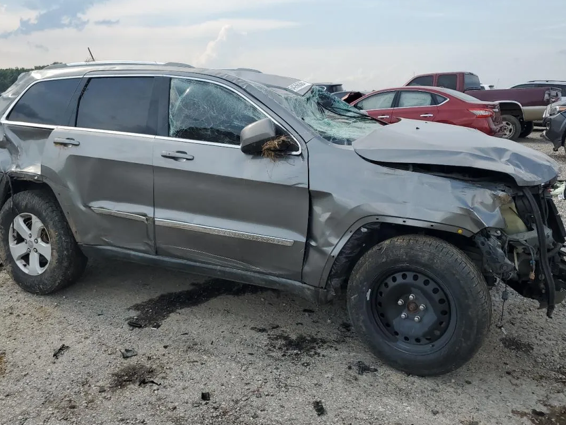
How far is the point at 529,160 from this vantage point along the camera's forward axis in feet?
11.0

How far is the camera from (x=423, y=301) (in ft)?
10.4

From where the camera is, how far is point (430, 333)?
3.19 m

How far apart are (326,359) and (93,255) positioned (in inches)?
81.2

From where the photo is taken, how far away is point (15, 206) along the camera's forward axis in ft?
14.2

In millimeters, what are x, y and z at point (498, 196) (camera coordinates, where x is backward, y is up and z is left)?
(-3049, 96, -1252)

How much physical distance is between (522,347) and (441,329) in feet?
2.84

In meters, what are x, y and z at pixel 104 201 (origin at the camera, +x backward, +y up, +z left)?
(-4.01, 0.08, 1.36)

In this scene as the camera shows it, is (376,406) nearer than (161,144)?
Yes

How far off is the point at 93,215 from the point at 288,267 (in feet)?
5.42

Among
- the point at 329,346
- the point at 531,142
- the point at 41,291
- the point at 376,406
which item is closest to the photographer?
the point at 376,406

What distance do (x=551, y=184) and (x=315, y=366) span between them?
2.00 metres

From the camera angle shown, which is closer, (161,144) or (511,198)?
(511,198)

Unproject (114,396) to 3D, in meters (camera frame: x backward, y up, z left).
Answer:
(-3.07, -1.06, 0.98)

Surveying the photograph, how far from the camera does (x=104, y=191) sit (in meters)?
3.98

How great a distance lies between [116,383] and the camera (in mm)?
3190

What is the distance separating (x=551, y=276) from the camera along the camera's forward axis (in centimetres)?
323

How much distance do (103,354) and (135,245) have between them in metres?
0.85

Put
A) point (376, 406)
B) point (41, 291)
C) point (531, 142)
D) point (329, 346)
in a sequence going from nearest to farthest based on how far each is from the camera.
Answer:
point (376, 406)
point (329, 346)
point (41, 291)
point (531, 142)

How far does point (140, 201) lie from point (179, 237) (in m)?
0.42

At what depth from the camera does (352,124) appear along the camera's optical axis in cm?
412

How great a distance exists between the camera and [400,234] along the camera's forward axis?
337cm

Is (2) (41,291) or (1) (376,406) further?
(2) (41,291)
